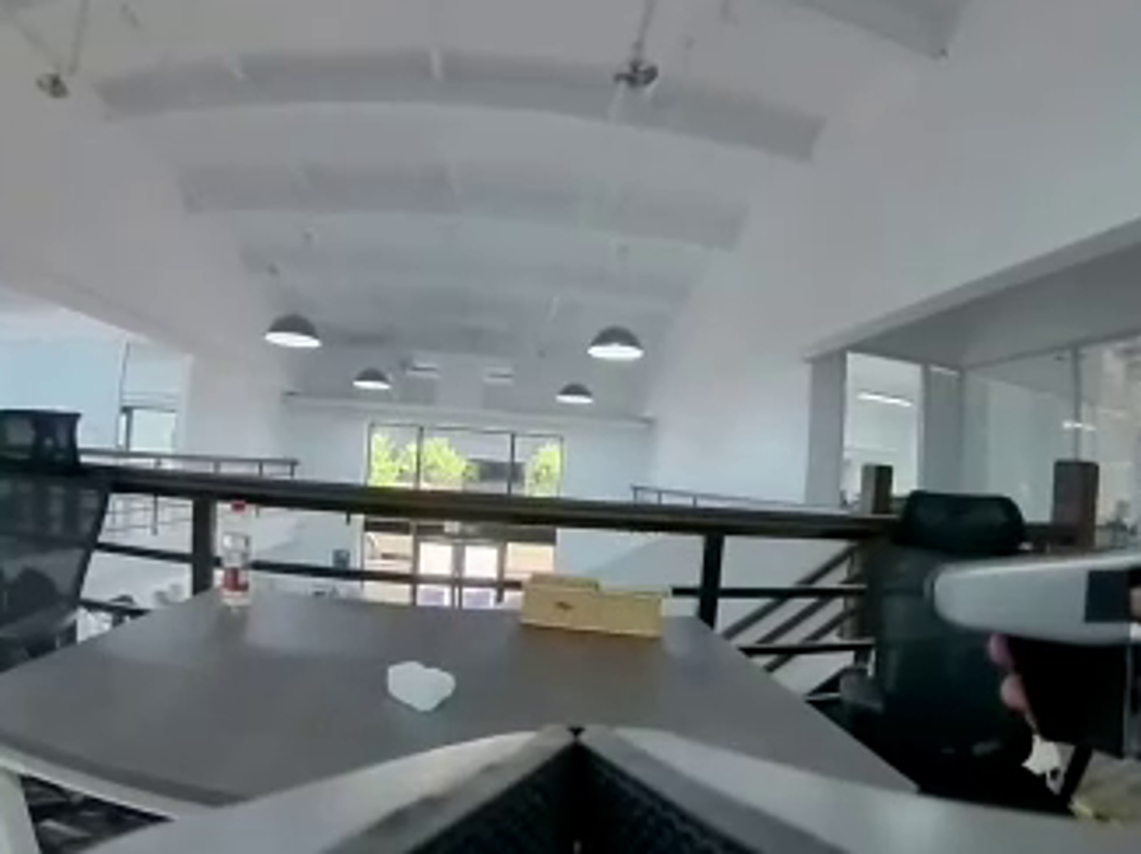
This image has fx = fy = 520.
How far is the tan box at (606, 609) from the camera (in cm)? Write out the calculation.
Actual span ≈ 30.7 cm
Endpoints: (524, 599), (663, 616)
Apparent span = √((663 − 524)² + (616 − 599)²) = 140 px
Depth = focal length × actual span ÷ apparent span = 520 × 30.7 ÷ 140 = 114.0 cm
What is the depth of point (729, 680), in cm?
87.6
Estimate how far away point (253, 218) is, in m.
4.80
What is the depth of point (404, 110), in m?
3.44
